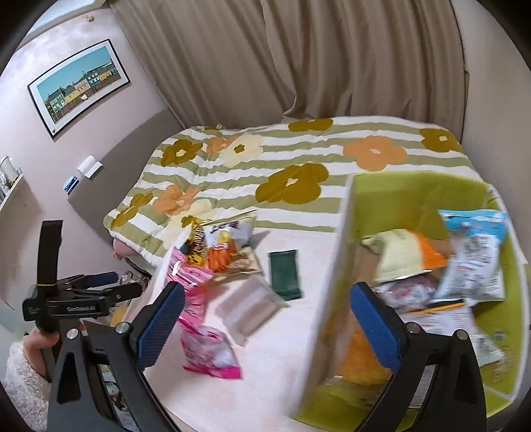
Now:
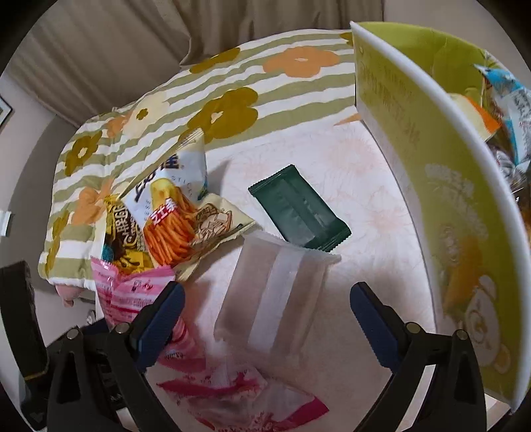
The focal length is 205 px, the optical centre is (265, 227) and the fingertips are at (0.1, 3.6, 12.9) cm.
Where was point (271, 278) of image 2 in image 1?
[249, 296]
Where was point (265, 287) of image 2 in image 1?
[245, 298]
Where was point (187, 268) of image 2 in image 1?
[220, 276]
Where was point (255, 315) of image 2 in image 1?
[233, 309]
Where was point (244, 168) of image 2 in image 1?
[272, 241]
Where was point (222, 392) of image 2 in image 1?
[201, 334]
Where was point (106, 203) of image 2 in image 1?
[192, 218]
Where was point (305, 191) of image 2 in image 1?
[292, 267]
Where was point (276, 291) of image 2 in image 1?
[248, 302]
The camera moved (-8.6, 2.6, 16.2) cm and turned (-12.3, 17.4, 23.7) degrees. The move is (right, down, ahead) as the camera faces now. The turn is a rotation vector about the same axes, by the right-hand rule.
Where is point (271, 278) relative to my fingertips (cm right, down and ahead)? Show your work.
Same point in image 1: (249, 296)
Lens distortion: small
With the camera's turn undone = (249, 296) rotated by (12.3, -17.4, -23.7) degrees = (208, 266)
Parallax in x = 208 - 271 = -63 px
Pixels from centre = 208 - 265 = -57 px
Depth = (focal length * move right - pixels from centre * move ahead) / parallax = (205 * (-8.6) - (-57) * 16.2) / (-63) = (-1763 - (-923.4)) / (-63) = -839.6 / (-63) = 13.3 cm
Right of the camera = (x - centre x) * depth / focal length = (271 - 265) * 13.3 / 205 = 0.4 cm
Down from the camera = (y - centre y) * depth / focal length = (278 - 227) * 13.3 / 205 = 3.3 cm
From the fingertips = (right, down, depth) - fingertips = (0.4, 3.3, 13.3) - (0.1, 3.6, 12.9) = (0.3, -0.3, 0.4) cm
Is that point where the fingertips would close? yes
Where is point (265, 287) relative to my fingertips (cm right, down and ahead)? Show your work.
Same point in image 1: (245, 298)
Lens distortion: small
With the camera's turn undone = (245, 298) rotated by (12.3, -17.4, -23.7) degrees = (205, 270)
Parallax in x = 205 - 265 = -60 px
Pixels from centre = 205 - 265 = -60 px
Depth = (focal length * move right - pixels from centre * move ahead) / parallax = (205 * (-8.6) - (-60) * 16.2) / (-60) = (-1763 - (-972)) / (-60) = -791 / (-60) = 13.2 cm
Right of the camera ≈ 0.0 cm
Down from the camera ≈ 4.0 cm
From the fingertips = (right, down, depth) - fingertips = (0.0, 4.0, 13.2) - (0.1, 3.6, 12.9) = (-0.1, 0.4, 0.3) cm
Is that point where the fingertips would close? yes
